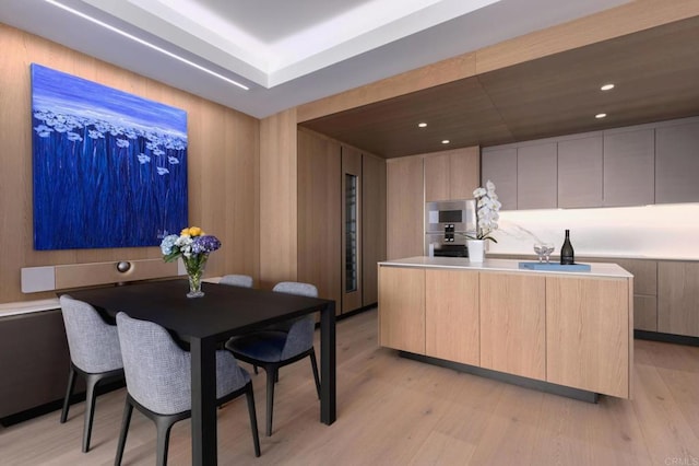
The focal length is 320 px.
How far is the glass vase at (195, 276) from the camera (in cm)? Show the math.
Opposite edges: (195, 255), (199, 297)
Actual size ~ 29.7 cm
Size in pixels = sqrt((199 - 195)**2 + (297 - 255)**2) = 42 px
Depth = focal length * actual size / size in pixels = 320 * 29.7 / 42 = 226.3 cm
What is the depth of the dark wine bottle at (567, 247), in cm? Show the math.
Opposite edges: (567, 229), (567, 265)
Actual size ~ 27.5 cm
Size in pixels = 265 - 229 = 36 px
Depth = focal length * actual size / size in pixels = 320 * 27.5 / 36 = 244.4 cm
